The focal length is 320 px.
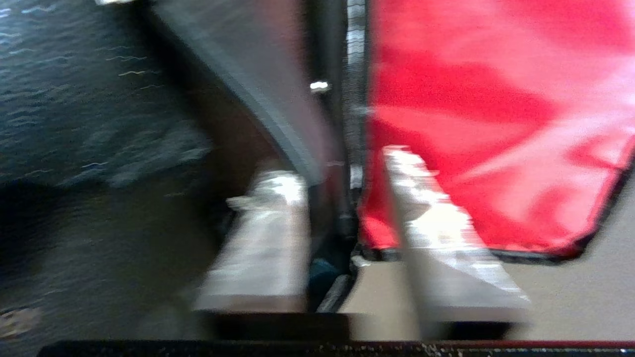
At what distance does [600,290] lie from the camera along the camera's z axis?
26.3 centimetres

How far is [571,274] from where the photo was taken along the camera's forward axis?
27.2 cm
